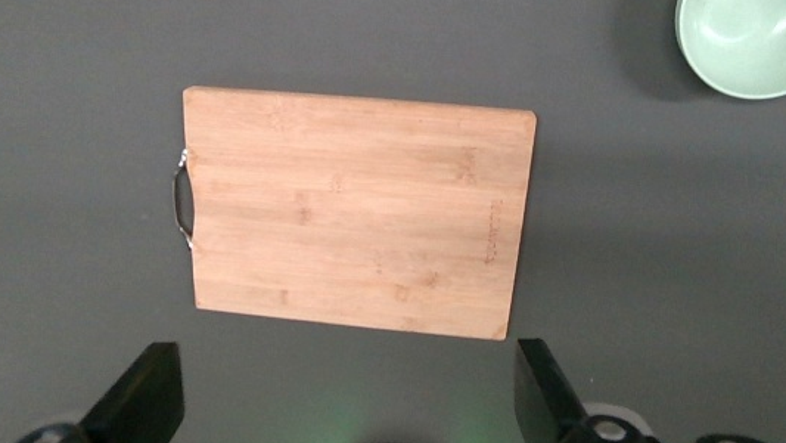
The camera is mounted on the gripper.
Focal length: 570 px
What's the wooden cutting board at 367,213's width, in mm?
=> 323 millimeters.
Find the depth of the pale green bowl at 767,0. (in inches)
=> 18.5 inches.
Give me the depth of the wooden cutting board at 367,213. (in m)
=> 0.558 meters.
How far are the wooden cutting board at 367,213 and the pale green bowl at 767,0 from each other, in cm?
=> 39.2 centimeters.
